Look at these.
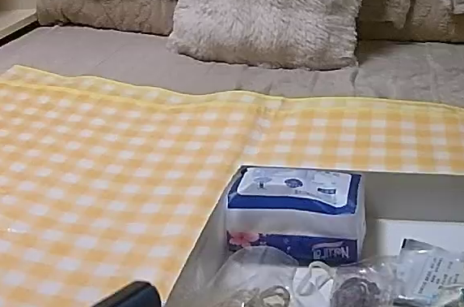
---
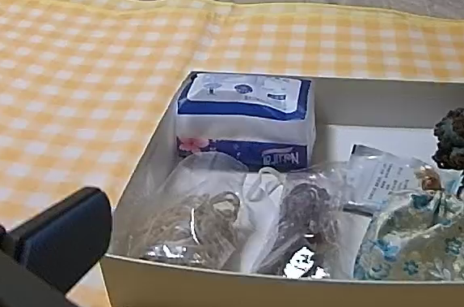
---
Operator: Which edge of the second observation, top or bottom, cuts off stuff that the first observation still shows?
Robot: top
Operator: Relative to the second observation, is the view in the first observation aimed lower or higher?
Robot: higher
